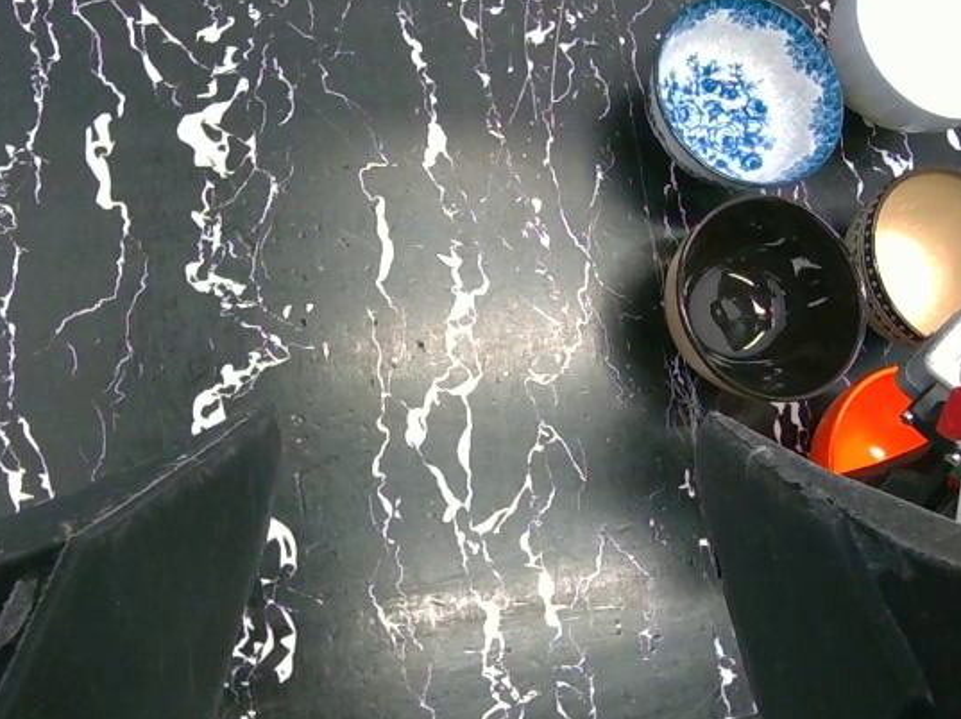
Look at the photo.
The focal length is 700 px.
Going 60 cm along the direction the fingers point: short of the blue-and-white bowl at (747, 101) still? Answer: Nope
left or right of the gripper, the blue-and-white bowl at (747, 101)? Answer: right
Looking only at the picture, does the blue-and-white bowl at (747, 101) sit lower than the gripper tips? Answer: Nope
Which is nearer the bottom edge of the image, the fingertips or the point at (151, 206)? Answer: The fingertips
